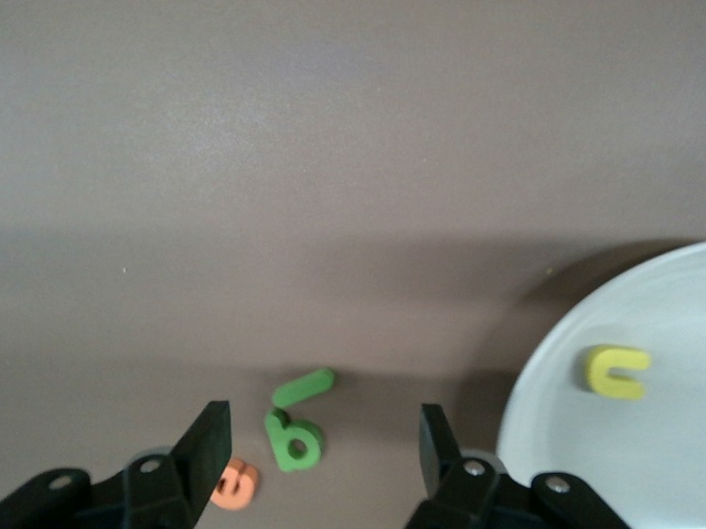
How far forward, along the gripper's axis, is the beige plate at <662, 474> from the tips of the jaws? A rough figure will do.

approx. 4 cm

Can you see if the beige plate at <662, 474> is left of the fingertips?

no

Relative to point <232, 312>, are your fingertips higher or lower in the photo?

lower

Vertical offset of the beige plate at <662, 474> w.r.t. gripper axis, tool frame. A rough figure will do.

down: 5 cm

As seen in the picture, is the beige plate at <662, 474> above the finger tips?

no

